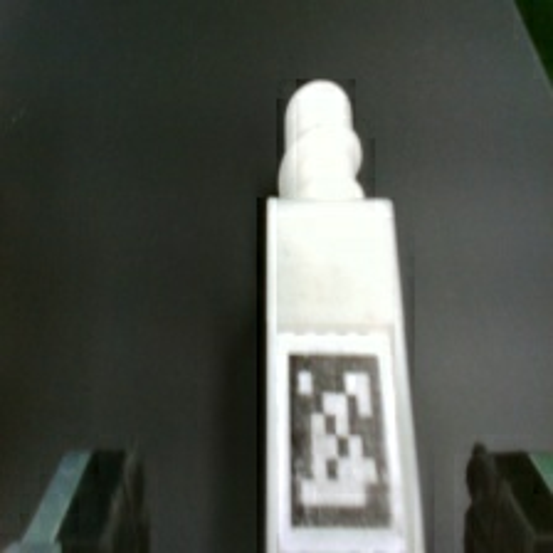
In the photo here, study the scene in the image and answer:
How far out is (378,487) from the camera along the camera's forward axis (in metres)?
0.08

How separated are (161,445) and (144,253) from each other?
35 millimetres

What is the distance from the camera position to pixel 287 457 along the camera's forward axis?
3.02 inches

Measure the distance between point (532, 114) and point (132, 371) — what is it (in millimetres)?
143

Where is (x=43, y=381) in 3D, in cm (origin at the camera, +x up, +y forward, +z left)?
(-1.7, 11.1, 6.7)

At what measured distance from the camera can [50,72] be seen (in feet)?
0.46

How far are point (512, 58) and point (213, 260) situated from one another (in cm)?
11.8

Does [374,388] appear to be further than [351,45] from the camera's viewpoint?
No

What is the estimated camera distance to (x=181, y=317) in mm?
117

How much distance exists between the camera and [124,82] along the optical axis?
0.14m

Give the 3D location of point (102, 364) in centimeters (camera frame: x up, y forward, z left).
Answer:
(-1.5, 11.3, 5.1)

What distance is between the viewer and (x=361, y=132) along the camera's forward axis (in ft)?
0.45

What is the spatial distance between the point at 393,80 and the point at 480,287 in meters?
0.05

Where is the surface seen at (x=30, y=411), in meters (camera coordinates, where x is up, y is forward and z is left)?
(-0.022, 0.109, 0.069)

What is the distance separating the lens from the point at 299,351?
0.270 feet

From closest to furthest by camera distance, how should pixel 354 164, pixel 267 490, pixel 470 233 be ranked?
pixel 267 490
pixel 354 164
pixel 470 233

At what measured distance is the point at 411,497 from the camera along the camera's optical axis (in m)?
0.07

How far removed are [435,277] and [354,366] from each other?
2.08 inches

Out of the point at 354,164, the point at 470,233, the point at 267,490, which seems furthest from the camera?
the point at 470,233

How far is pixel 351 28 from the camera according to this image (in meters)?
0.15

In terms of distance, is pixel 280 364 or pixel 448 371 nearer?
pixel 280 364

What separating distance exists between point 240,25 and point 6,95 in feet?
0.27

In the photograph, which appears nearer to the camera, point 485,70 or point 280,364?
point 280,364
